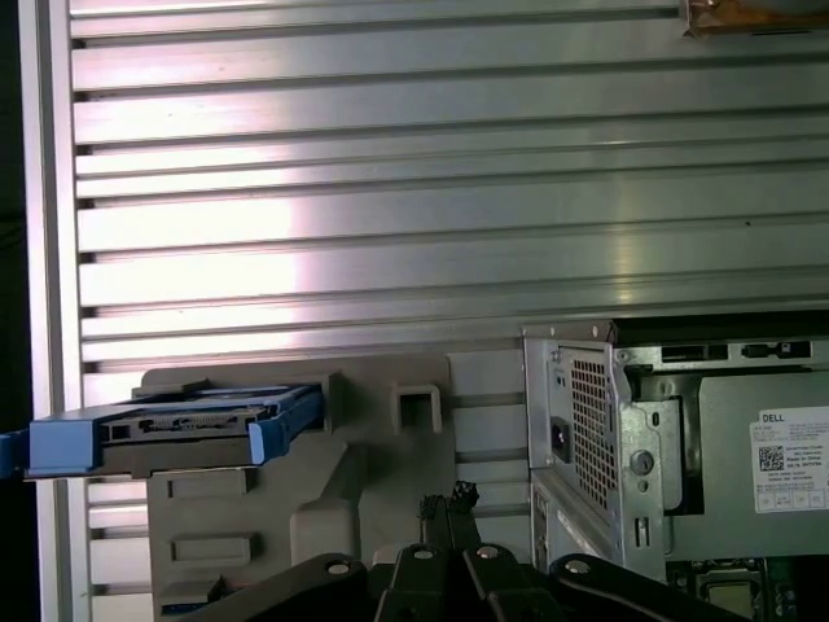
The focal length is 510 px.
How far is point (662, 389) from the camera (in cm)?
20.0
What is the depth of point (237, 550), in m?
0.35
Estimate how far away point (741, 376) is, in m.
0.21
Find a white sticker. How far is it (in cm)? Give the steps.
Position in the image: (790, 437)
Endpoints: (788, 408), (793, 511)
Size in the image = √((793 − 788)² + (511 − 408)²) = 103 px
Real size ≈ 4.2 cm
Distance from the camera = focal length × real size ÷ size in the image = 510 × 4.2 ÷ 103 = 20.8 cm
